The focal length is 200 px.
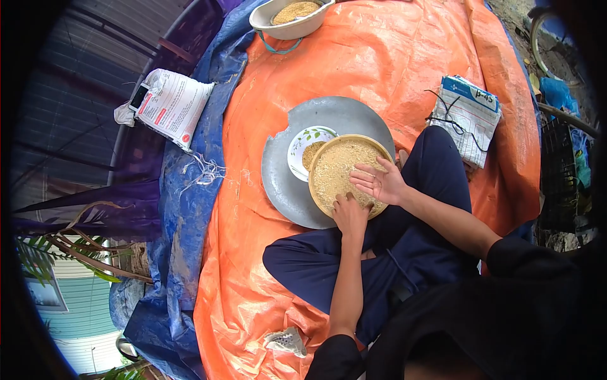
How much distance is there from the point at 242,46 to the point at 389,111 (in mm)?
946

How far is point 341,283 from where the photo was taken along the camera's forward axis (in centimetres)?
41.9

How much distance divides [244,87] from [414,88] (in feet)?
2.686

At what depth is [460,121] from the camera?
0.451 metres

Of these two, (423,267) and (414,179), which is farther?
(414,179)

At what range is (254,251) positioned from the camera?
2.353ft

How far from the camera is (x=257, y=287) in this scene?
28.86 inches

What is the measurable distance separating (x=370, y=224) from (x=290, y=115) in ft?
1.687

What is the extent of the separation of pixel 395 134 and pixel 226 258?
0.902 m

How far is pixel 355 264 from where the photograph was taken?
1.397 ft

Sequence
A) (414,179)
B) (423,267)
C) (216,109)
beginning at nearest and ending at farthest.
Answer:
(423,267), (414,179), (216,109)

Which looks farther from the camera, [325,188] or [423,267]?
[325,188]

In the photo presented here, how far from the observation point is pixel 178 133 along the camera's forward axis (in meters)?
0.858

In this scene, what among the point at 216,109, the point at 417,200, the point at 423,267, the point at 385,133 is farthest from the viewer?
the point at 216,109

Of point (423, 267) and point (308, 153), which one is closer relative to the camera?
point (423, 267)

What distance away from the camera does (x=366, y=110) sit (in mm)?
643

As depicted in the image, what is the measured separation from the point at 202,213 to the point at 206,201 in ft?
0.215

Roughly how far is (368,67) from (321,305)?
88.0 centimetres

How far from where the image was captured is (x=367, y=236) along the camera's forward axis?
22.46 inches

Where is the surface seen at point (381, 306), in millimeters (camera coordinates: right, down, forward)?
(159, 275, 353)

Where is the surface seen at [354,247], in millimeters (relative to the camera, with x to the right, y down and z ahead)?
(105, 152, 439)

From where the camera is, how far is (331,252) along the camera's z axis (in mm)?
529

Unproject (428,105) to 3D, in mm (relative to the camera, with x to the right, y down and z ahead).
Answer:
(453, -299, 602)
